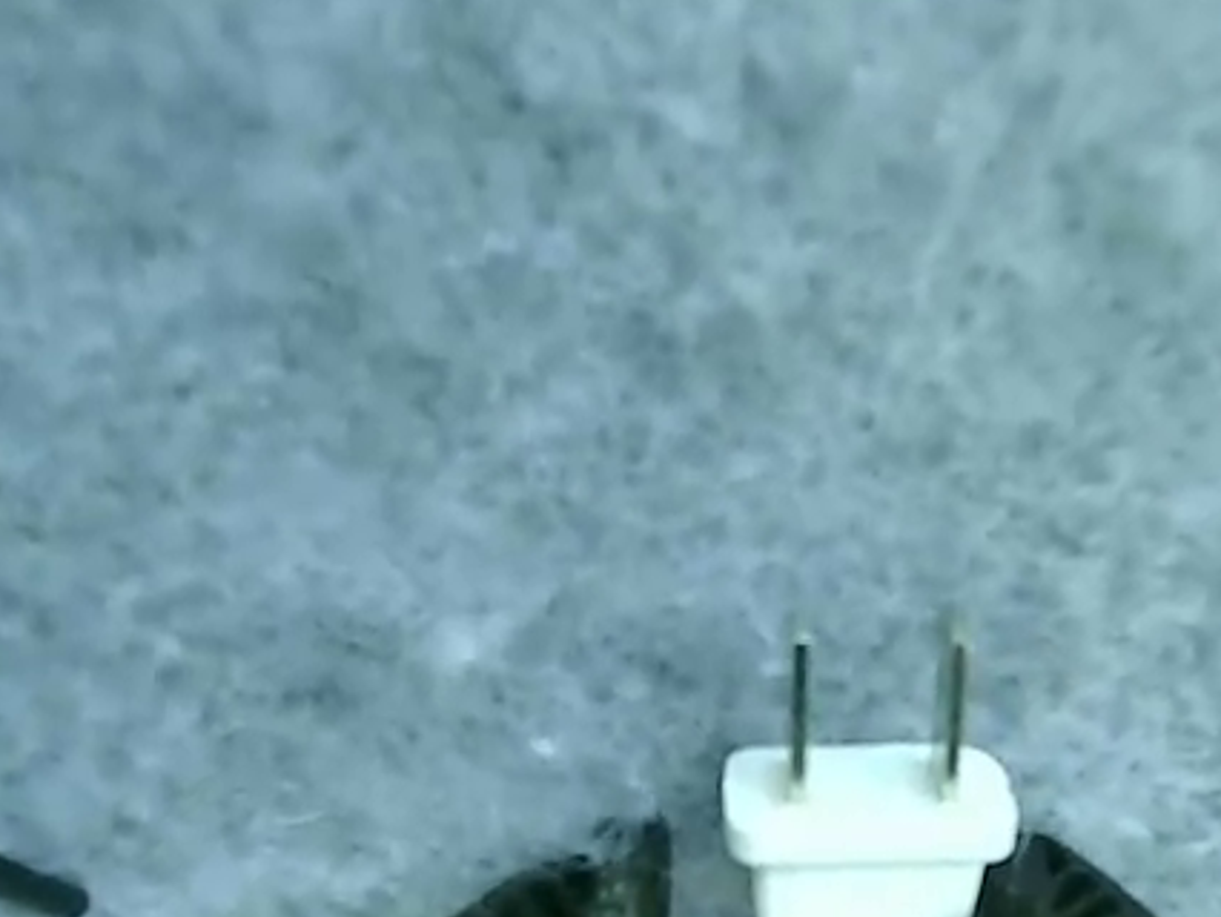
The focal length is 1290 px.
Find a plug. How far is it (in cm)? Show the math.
Position in the image: (869, 841)
Endpoints: (756, 908), (1013, 839)
Size in the image = √((1013 − 756)² + (908 − 839)²) = 266 px
Physical size ≈ 2.2 cm
Depth = focal length × physical size / size in the image = 1290 × 2.2 / 266 = 10.7 cm
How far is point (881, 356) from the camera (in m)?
0.103
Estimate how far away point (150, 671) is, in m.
0.108
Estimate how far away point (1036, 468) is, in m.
0.107
